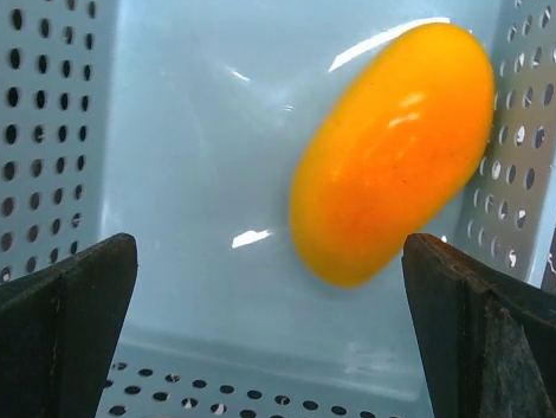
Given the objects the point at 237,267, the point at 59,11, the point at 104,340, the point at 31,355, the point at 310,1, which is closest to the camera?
the point at 31,355

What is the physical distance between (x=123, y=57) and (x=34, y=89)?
5.9 cm

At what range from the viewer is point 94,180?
0.819 ft

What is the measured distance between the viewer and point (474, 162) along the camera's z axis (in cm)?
18.4

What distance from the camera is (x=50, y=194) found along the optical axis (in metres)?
0.22

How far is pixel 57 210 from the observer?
0.23 m

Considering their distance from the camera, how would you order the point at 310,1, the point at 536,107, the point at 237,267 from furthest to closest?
1. the point at 237,267
2. the point at 310,1
3. the point at 536,107

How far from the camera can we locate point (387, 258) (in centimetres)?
19.9

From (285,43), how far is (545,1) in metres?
0.12

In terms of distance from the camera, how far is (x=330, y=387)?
25.7cm

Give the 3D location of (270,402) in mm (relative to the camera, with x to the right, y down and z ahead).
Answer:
(-4, 98, 241)

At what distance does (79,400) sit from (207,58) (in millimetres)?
175

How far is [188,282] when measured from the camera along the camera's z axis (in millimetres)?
259

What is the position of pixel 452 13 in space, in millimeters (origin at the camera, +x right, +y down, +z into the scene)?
(83, -93, 214)

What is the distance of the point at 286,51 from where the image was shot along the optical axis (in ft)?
0.75

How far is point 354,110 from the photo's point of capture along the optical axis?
18.4cm

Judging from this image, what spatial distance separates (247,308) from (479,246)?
0.12 metres

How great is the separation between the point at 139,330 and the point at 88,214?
0.07m

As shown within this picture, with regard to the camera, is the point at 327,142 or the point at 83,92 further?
the point at 83,92

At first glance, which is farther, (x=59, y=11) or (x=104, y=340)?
(x=59, y=11)

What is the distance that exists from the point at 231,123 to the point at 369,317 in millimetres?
125

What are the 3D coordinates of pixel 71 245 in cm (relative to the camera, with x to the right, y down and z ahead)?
(-10.8, 1.9, 24.8)

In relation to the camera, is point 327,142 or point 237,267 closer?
point 327,142
